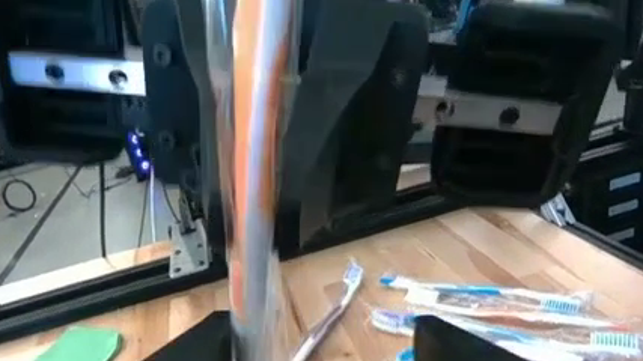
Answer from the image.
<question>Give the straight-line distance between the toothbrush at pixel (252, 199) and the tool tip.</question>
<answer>42 millimeters</answer>
